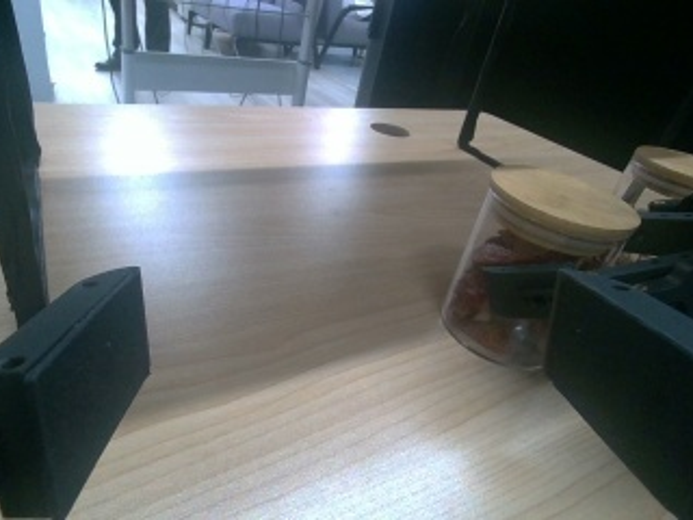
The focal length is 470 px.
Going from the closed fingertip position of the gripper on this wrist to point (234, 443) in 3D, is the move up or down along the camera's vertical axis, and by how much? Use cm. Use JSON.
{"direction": "down", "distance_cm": 6.5}

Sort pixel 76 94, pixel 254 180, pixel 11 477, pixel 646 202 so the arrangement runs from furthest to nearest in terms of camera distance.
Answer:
pixel 76 94 > pixel 254 180 > pixel 646 202 > pixel 11 477

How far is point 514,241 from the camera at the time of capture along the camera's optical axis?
0.232 metres

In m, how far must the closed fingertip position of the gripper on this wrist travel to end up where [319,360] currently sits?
0.127

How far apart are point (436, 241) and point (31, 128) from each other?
0.308 m

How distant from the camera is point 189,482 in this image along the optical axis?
0.166 metres

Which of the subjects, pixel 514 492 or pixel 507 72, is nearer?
pixel 514 492

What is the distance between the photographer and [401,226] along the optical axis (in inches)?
15.06

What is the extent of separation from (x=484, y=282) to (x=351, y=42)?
3608 millimetres

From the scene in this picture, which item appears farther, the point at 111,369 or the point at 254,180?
the point at 254,180

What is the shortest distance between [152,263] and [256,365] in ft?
0.336

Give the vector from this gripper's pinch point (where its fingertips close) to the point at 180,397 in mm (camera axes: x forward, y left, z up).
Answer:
(82, 71, -51)

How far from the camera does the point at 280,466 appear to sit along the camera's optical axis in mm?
179

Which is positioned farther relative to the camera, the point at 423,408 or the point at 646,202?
the point at 646,202

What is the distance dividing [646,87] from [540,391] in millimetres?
978

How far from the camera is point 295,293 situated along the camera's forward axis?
278 mm

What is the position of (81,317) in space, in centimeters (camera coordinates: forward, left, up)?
(7.0, 4.2, -0.9)

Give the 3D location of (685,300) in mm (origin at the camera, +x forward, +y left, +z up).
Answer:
(204, -138, -16)

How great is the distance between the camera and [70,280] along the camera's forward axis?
24.5 cm

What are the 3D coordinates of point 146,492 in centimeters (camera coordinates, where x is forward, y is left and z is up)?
(15.9, 7.0, -8.2)

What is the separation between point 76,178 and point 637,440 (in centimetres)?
38.3

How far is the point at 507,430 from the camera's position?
8.69 inches

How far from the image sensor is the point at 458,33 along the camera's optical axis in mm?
1357

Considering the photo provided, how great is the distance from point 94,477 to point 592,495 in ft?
0.639

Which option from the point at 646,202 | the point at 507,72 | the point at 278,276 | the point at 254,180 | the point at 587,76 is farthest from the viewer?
the point at 507,72

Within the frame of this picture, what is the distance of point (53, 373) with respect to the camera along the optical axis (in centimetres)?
6.0

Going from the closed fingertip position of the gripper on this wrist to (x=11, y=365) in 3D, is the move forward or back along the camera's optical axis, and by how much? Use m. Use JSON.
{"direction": "back", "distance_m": 0.055}
